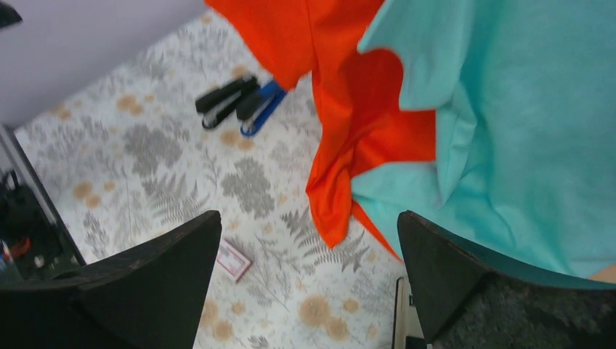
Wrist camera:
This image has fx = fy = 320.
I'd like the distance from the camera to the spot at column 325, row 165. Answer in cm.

around 50.8 cm

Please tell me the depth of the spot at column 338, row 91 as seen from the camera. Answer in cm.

around 38.5 cm

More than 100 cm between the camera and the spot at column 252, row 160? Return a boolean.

false

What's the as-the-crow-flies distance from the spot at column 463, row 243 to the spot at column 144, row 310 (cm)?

around 9.5 cm

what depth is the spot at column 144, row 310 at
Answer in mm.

around 81 mm

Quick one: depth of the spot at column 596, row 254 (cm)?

around 38.8 cm

